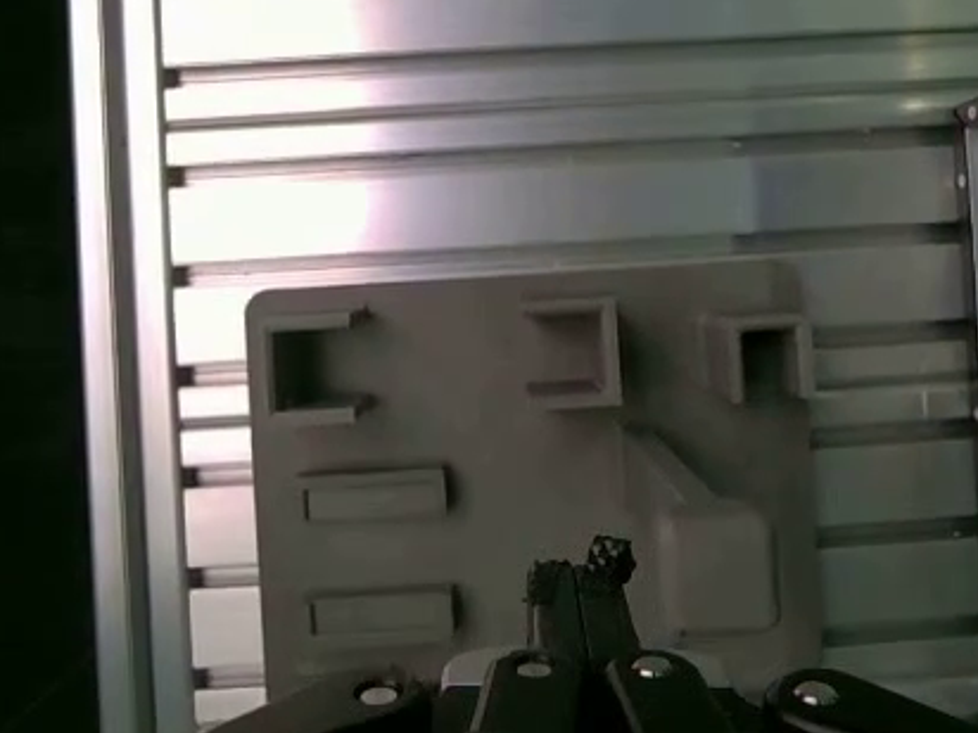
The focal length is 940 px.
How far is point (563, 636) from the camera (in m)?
0.13
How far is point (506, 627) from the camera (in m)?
0.36
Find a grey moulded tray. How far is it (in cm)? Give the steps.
Pixel: (456, 430)
Endpoints: (258, 490), (810, 470)
Span in the image = √((810 − 258)² + (490 − 470)²) = 552 px
Real span ≈ 21.7 cm
Depth = focal length × real span ÷ span in the image = 940 × 21.7 ÷ 552 = 37.0 cm
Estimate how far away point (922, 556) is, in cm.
37.5
